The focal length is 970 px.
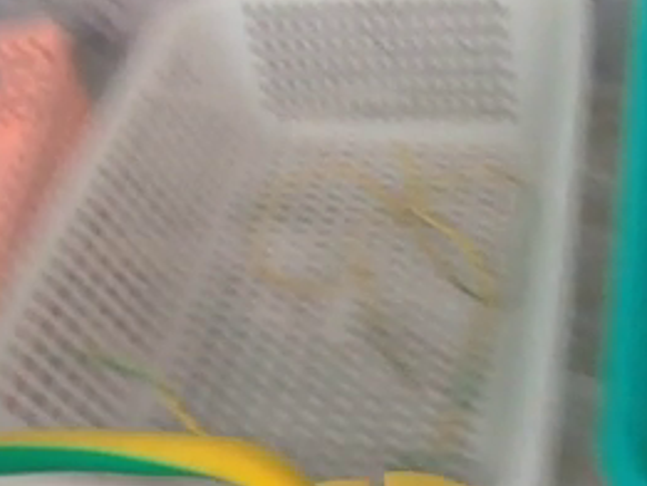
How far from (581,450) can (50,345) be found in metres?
0.265

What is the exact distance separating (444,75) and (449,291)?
0.471ft

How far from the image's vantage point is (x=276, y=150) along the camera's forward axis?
0.651 metres

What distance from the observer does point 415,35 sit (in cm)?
58.9

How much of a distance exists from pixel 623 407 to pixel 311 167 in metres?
0.313

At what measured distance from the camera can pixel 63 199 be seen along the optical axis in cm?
51.8

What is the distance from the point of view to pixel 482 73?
23.28 inches

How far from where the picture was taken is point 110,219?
536 mm

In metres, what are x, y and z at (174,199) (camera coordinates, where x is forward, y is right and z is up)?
(0.583, -0.088, 0.027)

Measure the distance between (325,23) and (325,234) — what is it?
13.3cm

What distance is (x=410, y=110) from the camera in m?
0.623

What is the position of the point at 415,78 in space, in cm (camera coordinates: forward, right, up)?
(60.8, 5.8, 10.5)

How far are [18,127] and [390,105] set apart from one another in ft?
0.940

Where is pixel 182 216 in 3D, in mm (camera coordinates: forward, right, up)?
(588, -84, 17)

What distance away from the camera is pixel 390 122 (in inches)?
24.85

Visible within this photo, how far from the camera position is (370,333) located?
1.765 ft

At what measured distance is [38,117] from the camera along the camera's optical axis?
2.009 ft
